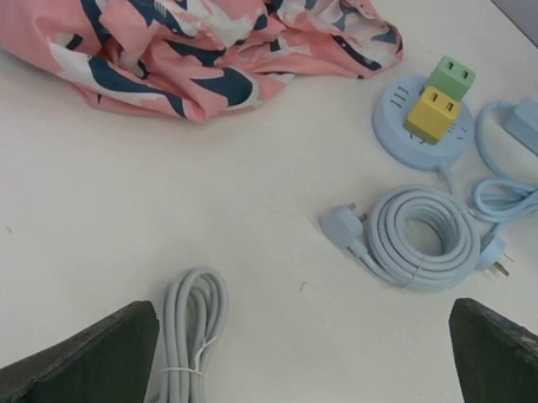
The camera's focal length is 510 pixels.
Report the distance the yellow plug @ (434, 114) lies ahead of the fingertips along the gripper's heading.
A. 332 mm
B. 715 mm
A
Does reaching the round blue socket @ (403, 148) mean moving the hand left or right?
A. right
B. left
A
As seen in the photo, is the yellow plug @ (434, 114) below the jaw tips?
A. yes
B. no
B
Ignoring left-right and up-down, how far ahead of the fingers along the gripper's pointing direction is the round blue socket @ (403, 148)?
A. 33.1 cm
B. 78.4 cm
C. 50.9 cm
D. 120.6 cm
A
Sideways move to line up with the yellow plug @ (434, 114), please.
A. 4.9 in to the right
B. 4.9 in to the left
A
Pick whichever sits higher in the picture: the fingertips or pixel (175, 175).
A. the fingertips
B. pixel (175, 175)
B
